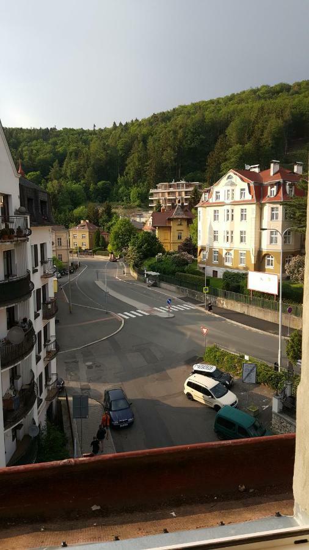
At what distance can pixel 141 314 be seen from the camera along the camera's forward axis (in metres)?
37.0

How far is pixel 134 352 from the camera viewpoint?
2631 cm

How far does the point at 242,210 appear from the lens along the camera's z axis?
4334cm

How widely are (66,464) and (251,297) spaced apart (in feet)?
101

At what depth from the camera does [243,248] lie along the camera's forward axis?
4353 cm

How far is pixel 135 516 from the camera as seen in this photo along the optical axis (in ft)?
14.4

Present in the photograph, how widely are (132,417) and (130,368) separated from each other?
6350mm

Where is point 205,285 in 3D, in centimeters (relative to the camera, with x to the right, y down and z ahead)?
(565, 118, 4100)

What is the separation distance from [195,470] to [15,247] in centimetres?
1192

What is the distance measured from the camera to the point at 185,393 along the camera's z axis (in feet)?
64.7

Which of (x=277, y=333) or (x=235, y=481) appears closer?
(x=235, y=481)

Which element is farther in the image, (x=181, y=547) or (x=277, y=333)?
(x=277, y=333)

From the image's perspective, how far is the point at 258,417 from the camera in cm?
1764

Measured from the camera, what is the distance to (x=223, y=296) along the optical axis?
37469mm

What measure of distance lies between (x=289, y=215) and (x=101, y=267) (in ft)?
165

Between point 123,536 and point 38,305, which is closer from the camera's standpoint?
point 123,536

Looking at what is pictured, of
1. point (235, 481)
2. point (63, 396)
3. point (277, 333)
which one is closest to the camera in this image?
point (235, 481)

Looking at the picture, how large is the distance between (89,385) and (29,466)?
17400mm

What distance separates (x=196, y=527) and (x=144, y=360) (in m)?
20.9

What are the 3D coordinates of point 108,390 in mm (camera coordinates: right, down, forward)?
(-2373, 5956, 19031)

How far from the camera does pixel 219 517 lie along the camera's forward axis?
4230 millimetres

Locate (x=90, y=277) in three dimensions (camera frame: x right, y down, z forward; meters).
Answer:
(-11.23, 0.38, 65.06)

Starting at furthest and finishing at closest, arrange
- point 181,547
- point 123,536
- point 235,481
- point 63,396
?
1. point 63,396
2. point 235,481
3. point 123,536
4. point 181,547
